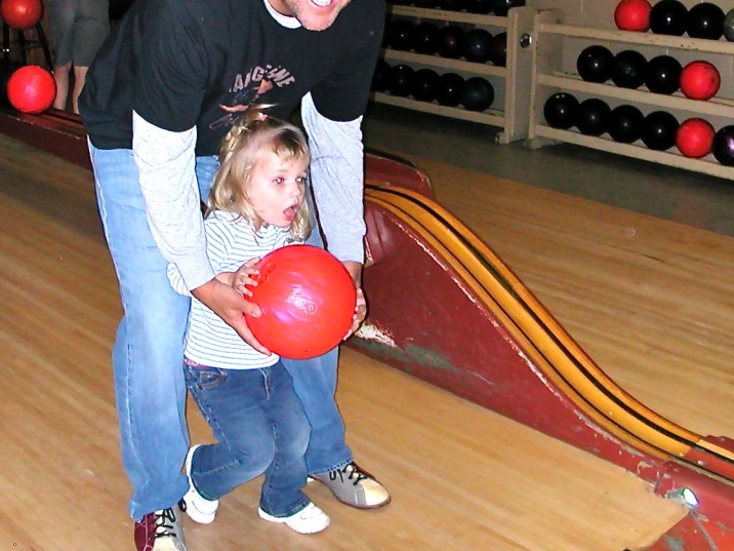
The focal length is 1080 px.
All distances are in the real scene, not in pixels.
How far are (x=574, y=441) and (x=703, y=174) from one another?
2.69 m

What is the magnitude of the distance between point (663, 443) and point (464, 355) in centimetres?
54

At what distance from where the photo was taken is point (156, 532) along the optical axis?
77.5 inches

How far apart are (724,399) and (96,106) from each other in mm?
1696

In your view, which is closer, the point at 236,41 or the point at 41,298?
the point at 236,41

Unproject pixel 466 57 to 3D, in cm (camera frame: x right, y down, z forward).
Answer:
(51, -111, 550)

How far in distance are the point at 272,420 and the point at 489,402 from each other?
2.55 ft

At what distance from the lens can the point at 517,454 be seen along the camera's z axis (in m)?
2.39

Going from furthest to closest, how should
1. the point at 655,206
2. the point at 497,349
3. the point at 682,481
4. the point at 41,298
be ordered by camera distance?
the point at 655,206
the point at 41,298
the point at 497,349
the point at 682,481

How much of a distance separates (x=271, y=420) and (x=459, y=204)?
2438mm

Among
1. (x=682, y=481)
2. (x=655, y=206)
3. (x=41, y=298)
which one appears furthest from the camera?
(x=655, y=206)

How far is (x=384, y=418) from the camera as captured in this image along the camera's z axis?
8.41ft

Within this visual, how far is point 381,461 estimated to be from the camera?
2.36m

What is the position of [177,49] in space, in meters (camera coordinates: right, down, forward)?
(-0.28, -0.33, 1.59)

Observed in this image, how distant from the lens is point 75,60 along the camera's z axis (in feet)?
15.8

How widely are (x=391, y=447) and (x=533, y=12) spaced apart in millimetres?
3281

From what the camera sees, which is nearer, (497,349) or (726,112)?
(497,349)

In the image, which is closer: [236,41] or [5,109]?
[236,41]

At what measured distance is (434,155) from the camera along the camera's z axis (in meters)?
5.08

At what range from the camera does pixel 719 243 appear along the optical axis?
151 inches

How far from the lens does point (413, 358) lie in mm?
2739

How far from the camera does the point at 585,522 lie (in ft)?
6.99

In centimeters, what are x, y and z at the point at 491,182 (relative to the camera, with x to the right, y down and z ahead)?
(53, -40, 460)
